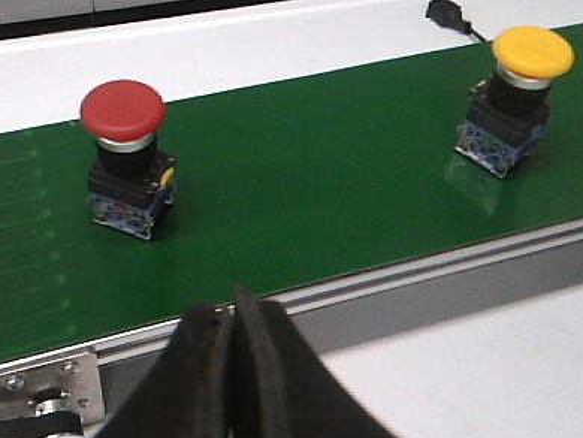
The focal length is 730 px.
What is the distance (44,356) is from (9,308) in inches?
1.21

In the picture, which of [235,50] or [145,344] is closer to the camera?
[145,344]

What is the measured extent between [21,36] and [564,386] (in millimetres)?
463

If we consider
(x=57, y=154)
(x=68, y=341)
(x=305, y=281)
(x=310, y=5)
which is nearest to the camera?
(x=68, y=341)

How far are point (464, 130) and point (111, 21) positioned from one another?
0.324 metres

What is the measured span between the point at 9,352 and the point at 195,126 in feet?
0.548

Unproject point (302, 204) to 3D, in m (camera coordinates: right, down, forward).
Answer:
(0.006, -0.008, 0.392)

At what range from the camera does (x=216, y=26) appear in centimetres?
59.6

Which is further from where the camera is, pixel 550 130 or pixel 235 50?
pixel 235 50

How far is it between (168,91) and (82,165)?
0.161 metres

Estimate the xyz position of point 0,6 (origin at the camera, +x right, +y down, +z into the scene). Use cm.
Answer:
(-22.6, -16.5, 54.9)

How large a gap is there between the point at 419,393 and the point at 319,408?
33.6cm

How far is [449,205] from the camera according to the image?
40.0 cm

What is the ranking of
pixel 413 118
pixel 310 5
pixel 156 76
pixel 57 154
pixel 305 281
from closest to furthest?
pixel 305 281 → pixel 57 154 → pixel 413 118 → pixel 156 76 → pixel 310 5

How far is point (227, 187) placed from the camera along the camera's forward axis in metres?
0.394

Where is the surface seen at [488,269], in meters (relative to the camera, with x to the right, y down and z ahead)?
(0.106, 0.027, 0.411)

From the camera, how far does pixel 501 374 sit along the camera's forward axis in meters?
0.419

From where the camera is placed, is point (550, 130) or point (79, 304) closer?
point (79, 304)

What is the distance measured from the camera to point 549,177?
0.419 m

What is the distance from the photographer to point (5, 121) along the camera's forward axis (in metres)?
0.506

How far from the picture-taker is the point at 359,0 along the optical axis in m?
0.634

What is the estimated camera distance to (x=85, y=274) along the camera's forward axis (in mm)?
350

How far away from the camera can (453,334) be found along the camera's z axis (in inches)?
17.05
